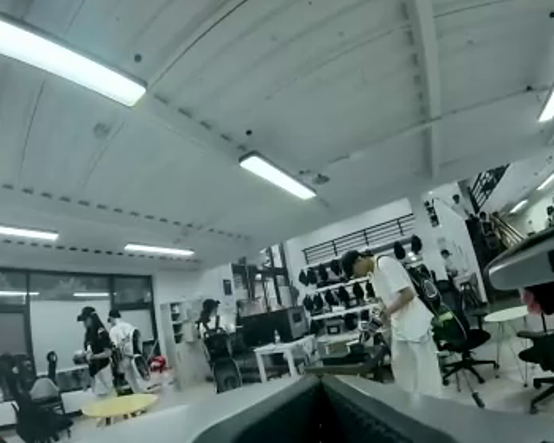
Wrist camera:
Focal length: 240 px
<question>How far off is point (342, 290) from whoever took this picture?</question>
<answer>about 344 centimetres</answer>
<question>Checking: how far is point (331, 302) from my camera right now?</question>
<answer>about 351 centimetres</answer>
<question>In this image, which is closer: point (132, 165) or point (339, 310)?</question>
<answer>point (132, 165)</answer>
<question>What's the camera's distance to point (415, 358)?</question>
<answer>about 150 centimetres</answer>
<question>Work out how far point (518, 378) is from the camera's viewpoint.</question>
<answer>about 124 centimetres</answer>
